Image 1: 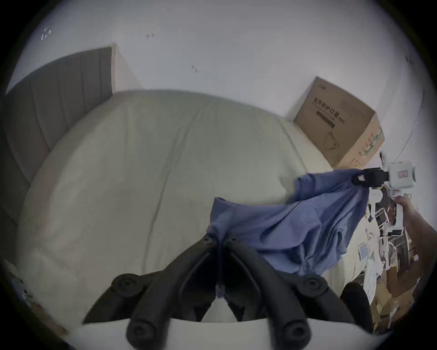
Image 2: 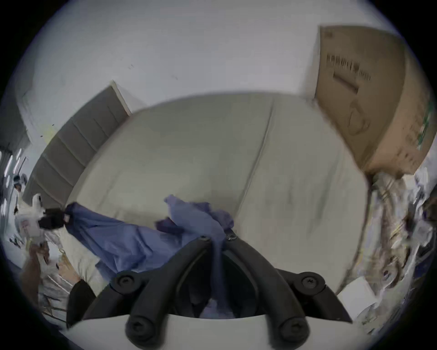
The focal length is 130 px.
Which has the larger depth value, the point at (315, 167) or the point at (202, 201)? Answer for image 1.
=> Of the pair the point at (315, 167) and the point at (202, 201), the one farther out is the point at (315, 167).
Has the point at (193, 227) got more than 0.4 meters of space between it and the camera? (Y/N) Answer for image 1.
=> N.
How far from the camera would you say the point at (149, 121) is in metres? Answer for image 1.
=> Relative to the camera, the point at (149, 121) sits at a depth of 0.415 meters.
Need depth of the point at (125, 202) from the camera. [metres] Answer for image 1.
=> The estimated depth of the point at (125, 202) from the camera is 0.219 meters.
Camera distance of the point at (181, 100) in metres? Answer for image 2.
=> In camera coordinates, the point at (181, 100) has a depth of 0.784 meters.
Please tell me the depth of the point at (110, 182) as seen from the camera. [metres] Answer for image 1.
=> The point at (110, 182) is at a depth of 0.232 meters.
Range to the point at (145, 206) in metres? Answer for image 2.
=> Measured from the camera, the point at (145, 206) is 0.330 meters away.
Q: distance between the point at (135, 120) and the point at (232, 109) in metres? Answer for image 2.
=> In the real scene, the point at (135, 120) and the point at (232, 109) are separated by 0.744 meters, point to point.
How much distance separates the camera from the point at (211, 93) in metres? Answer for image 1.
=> The range from the camera to the point at (211, 93) is 0.787 meters.
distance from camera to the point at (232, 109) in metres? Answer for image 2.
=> The estimated depth of the point at (232, 109) from the camera is 0.555 meters.
